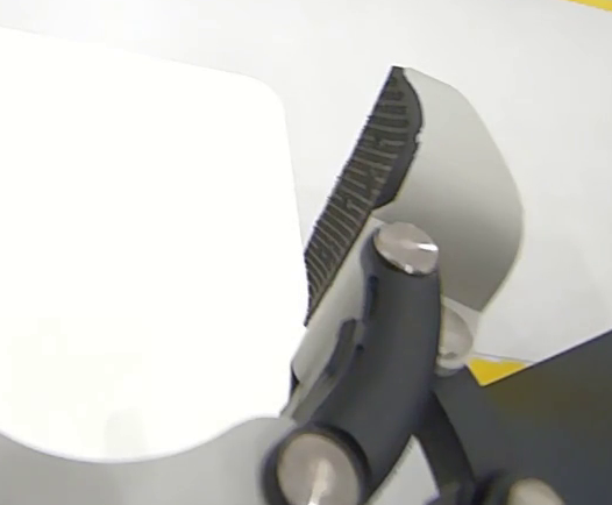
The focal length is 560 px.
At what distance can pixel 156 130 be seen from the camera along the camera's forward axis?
0.383 metres

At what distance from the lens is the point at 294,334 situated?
1.175ft

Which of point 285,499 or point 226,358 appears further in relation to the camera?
point 226,358

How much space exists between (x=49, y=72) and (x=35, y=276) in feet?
0.520

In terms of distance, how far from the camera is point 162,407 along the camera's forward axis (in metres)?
0.307

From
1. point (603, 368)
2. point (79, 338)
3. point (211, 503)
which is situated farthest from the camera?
point (603, 368)

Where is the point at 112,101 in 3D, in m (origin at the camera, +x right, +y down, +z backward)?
(-0.135, -0.101, -0.378)

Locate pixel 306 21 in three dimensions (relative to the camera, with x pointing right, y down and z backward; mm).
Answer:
(18, -638, -1584)

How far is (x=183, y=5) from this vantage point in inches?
56.24

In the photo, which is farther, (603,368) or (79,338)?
(603,368)

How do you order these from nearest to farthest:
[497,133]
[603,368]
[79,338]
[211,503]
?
1. [211,503]
2. [79,338]
3. [603,368]
4. [497,133]

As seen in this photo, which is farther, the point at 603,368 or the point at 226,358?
the point at 603,368

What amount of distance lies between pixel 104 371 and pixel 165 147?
15.4 centimetres

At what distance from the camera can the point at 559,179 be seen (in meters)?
1.664

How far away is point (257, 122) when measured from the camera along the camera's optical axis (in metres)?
0.425

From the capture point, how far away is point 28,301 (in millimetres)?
297

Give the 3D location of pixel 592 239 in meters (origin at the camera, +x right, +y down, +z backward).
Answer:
(0.665, -0.041, -1.598)

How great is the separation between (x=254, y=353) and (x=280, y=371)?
0.055ft

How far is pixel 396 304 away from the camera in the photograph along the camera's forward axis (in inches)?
3.48

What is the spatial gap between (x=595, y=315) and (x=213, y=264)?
130.2 cm

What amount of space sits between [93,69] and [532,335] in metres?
1.190

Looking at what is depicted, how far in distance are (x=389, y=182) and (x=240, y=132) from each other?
326 mm

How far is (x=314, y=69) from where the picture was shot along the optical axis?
149.9cm
